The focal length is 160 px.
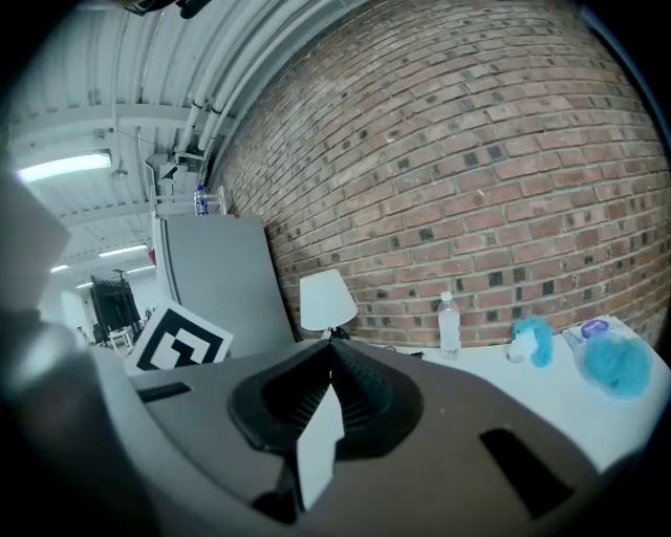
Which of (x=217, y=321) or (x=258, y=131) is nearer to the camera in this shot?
(x=217, y=321)

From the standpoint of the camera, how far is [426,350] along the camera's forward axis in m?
0.475

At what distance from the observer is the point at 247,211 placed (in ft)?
3.499

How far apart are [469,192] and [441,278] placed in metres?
0.267

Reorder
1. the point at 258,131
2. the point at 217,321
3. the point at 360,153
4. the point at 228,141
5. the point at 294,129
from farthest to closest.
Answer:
the point at 228,141 > the point at 258,131 > the point at 294,129 > the point at 217,321 > the point at 360,153

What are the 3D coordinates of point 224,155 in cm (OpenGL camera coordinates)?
(-111.0, 109.0, -126.1)

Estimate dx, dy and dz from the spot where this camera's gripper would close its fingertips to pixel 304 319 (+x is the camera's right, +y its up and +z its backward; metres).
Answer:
(-0.091, -0.146, -0.417)

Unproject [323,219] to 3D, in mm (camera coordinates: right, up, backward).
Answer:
(-41, 181, -667)

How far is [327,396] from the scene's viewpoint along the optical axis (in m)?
0.399

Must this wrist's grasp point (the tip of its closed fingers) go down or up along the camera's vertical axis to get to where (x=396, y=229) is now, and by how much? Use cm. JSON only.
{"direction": "up", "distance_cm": 16.0}

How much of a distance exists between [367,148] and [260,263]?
724 mm

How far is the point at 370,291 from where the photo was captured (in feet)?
1.949

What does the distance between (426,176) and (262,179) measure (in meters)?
0.917

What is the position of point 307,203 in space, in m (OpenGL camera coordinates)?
(-0.117, 0.267, -0.703)

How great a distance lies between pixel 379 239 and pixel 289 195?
51.6cm

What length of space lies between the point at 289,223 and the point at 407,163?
0.606 metres

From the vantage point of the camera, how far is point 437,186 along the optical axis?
0.393m

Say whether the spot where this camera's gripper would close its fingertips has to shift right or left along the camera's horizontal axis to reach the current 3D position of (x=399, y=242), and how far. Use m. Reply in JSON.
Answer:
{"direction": "right", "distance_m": 0.227}

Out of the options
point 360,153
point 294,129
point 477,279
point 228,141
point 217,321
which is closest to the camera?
point 477,279

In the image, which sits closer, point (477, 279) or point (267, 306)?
point (477, 279)

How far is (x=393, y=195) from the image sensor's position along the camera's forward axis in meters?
0.479

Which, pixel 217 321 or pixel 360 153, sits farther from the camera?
pixel 217 321

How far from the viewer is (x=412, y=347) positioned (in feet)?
1.713

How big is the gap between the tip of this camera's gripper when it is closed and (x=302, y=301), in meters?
0.463

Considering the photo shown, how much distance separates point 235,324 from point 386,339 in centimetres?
66.6

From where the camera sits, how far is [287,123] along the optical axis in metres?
0.687

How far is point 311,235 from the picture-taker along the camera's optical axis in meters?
0.724
